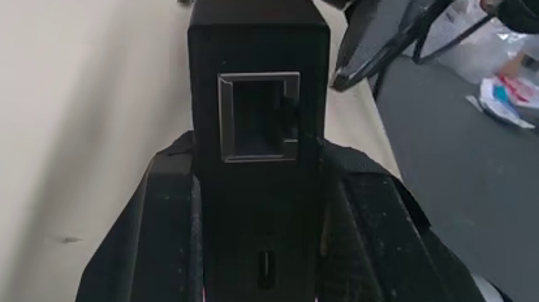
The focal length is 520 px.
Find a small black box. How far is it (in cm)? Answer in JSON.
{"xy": [258, 34], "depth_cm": 8.0}
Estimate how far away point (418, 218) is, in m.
0.07
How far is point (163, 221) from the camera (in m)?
0.07
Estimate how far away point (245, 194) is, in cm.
8.3
